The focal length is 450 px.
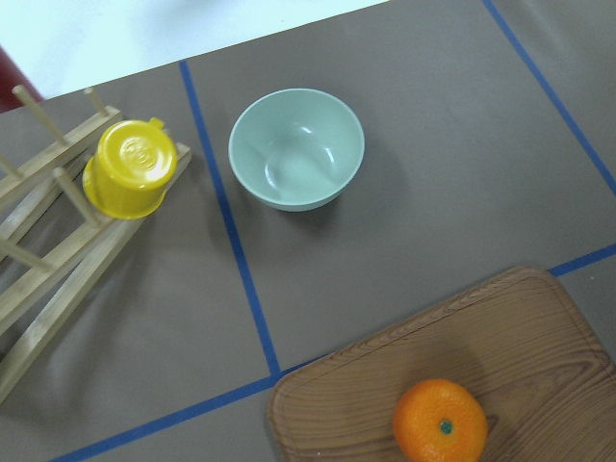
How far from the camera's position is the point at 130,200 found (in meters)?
0.396

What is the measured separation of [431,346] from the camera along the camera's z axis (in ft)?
1.341

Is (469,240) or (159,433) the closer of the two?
(159,433)

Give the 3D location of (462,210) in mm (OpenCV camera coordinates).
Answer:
(164, -24, 475)

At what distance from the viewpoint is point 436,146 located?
19.92 inches

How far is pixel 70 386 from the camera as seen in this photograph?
0.416m

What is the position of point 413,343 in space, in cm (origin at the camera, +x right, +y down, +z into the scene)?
(9.7, 10.1, 41.0)

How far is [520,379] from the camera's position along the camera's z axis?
396 millimetres

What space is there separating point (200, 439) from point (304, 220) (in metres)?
0.231

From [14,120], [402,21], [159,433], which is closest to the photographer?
[159,433]

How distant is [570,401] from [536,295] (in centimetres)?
9.5

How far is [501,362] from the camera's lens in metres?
0.402

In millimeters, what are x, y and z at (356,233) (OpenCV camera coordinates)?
(51, 1, 469)

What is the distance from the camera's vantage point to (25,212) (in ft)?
1.516

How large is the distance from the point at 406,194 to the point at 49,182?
380mm

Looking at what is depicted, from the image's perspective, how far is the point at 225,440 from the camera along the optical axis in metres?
0.396

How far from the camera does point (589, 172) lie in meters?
0.489

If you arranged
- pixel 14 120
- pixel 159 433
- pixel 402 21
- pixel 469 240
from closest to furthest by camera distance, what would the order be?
1. pixel 159 433
2. pixel 469 240
3. pixel 14 120
4. pixel 402 21

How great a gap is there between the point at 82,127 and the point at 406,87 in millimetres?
369

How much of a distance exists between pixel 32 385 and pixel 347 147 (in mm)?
382

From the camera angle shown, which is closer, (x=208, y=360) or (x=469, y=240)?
(x=208, y=360)

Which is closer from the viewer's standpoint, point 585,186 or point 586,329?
point 586,329

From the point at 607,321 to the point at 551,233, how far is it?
0.324 feet
